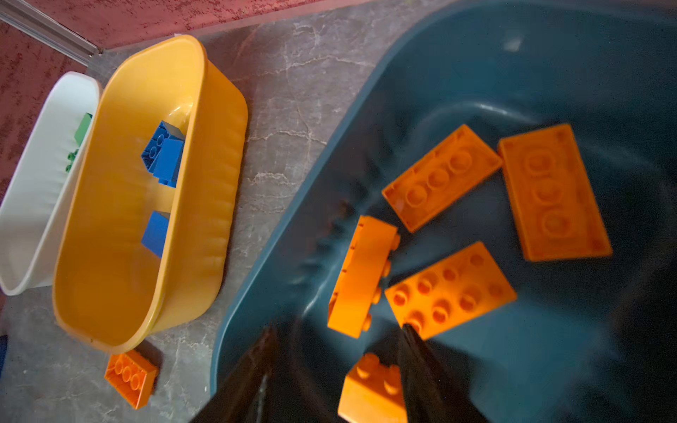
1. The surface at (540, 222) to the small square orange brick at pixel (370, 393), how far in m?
0.123 m
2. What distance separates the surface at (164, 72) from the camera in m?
0.249 m
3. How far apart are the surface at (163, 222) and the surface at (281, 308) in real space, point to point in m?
0.145 m
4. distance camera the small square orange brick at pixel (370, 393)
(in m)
0.125 m
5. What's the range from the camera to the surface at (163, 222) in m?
0.220 m
